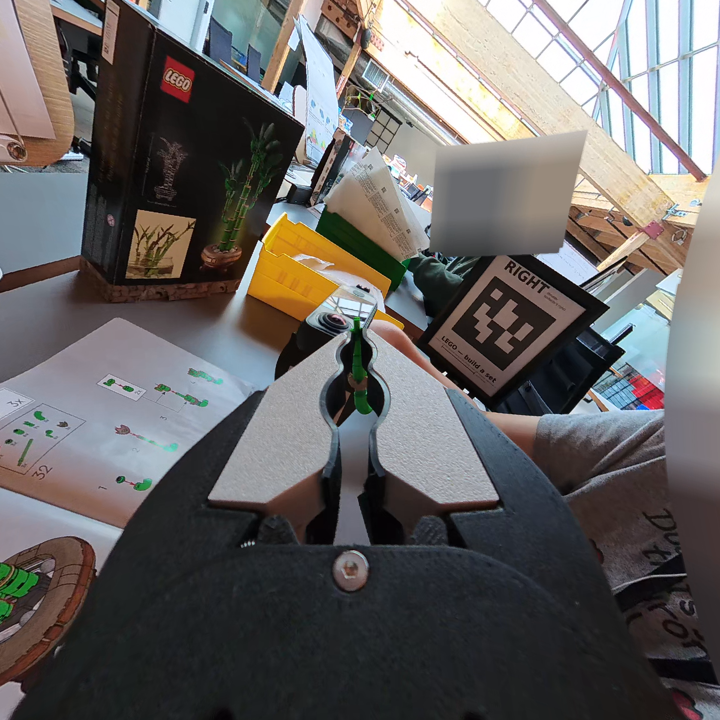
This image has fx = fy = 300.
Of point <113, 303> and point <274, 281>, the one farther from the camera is point <274, 281>.
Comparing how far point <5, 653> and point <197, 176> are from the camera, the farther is point <197, 176>.
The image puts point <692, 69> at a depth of 173in.
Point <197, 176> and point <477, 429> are 15in apart.
